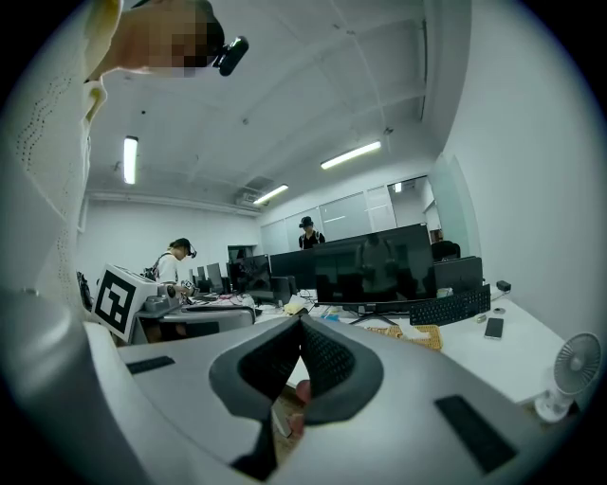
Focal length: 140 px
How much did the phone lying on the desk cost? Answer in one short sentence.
The photo can't tell me what the phone cost.
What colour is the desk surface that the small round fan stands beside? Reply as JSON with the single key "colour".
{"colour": "white"}
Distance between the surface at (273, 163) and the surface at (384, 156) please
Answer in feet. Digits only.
8.5
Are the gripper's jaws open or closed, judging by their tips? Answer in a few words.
Closed, or nearly so
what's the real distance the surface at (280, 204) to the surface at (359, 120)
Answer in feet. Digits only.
9.9
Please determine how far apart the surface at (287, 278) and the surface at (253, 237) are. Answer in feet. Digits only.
13.2
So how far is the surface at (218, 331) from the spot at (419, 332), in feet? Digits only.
1.8
